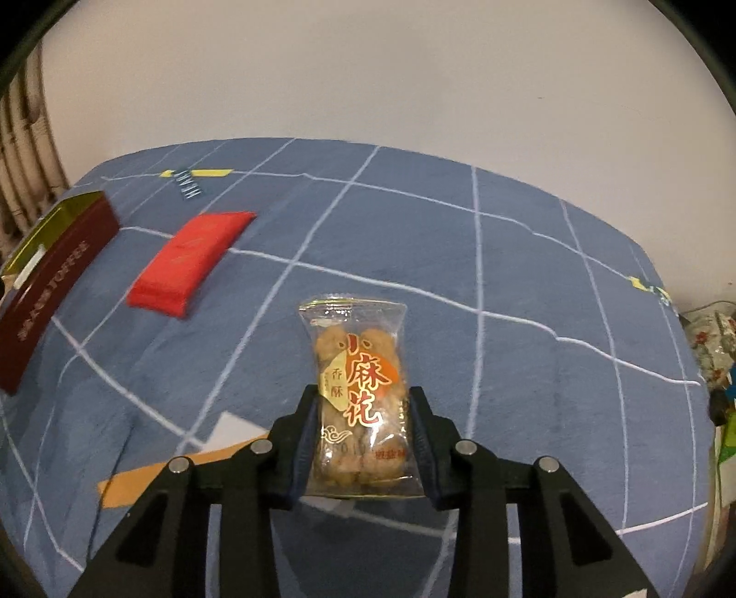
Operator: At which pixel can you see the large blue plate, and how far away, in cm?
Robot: The camera can't see the large blue plate from here.
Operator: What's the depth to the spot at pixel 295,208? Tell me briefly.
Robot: About 22.6 centimeters.
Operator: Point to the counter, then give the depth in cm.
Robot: 506,285, 18.2 centimeters
